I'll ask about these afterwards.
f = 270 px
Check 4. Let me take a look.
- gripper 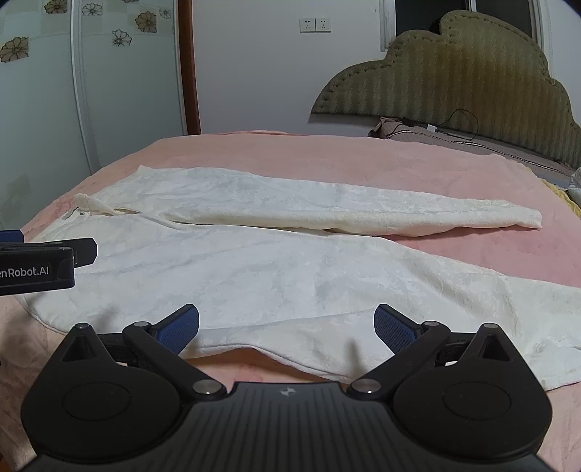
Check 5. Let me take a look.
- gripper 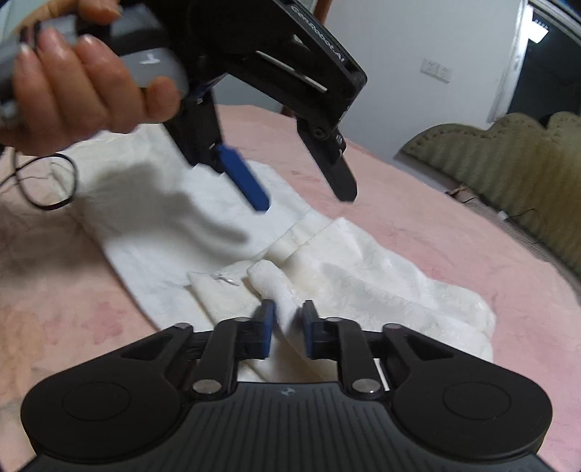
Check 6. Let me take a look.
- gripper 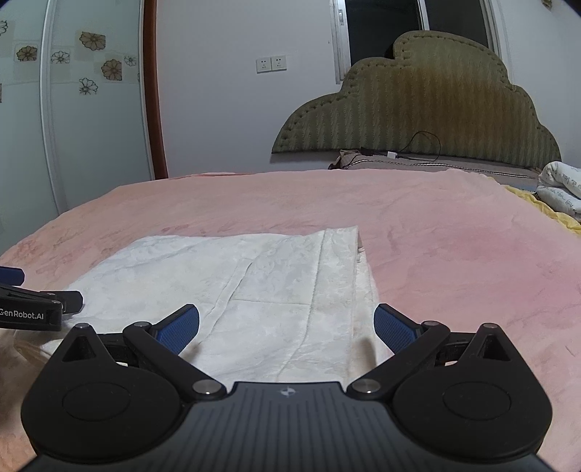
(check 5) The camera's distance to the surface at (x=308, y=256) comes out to 0.17 m.
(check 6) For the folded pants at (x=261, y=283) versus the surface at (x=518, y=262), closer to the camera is the folded pants at (x=261, y=283).
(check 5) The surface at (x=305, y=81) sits 0.10 m from the camera.
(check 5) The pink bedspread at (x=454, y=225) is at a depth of 0.47 m.
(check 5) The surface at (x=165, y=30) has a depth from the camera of 0.09 m.
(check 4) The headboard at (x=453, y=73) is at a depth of 1.03 m.
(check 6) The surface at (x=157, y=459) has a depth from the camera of 0.03 m.
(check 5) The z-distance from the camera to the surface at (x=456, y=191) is 1.13 m.
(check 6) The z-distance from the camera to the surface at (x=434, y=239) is 0.34 m.
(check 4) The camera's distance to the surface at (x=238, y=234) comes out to 0.29 m.
